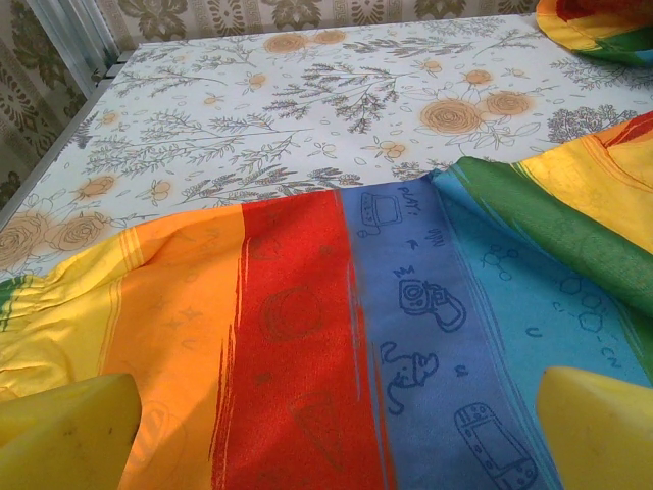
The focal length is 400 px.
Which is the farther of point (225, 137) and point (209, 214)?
point (225, 137)

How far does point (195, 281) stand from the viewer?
0.184 meters

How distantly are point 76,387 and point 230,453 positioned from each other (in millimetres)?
71

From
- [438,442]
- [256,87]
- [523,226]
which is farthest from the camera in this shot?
[256,87]

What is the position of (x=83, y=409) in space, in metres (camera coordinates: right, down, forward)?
(-0.048, 0.032, 0.076)

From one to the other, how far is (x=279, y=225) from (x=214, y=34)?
30.5cm

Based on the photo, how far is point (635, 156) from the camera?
21.3 cm

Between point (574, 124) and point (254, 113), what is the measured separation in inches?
8.44

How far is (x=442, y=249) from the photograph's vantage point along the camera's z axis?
7.54 inches

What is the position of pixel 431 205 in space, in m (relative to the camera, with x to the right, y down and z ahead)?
(0.054, -0.021, 0.211)

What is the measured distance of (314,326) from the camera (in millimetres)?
169

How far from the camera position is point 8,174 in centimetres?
32.7

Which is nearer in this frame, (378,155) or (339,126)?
(378,155)

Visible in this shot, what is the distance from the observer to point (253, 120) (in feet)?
0.928

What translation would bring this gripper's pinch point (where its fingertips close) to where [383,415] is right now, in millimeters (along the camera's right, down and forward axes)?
(17, 27, 50)

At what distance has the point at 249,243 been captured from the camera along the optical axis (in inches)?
7.83

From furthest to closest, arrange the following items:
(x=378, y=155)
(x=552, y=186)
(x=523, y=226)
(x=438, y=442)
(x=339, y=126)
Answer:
1. (x=339, y=126)
2. (x=378, y=155)
3. (x=552, y=186)
4. (x=523, y=226)
5. (x=438, y=442)

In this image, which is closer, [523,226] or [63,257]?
[523,226]

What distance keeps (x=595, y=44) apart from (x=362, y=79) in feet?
0.593

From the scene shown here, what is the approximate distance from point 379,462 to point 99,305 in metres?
0.137

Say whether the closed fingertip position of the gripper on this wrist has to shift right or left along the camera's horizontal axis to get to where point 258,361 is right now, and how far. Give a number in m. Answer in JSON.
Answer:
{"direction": "left", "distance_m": 0.031}

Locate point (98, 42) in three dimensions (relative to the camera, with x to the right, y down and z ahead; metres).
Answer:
(-0.239, -0.210, 0.406)

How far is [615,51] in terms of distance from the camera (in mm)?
284

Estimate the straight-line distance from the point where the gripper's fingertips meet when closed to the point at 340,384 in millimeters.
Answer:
62

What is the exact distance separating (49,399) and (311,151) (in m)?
0.203

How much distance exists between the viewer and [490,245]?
0.190 metres

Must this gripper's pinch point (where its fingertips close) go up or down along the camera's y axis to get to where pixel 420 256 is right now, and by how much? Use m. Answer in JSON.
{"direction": "up", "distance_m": 0.029}
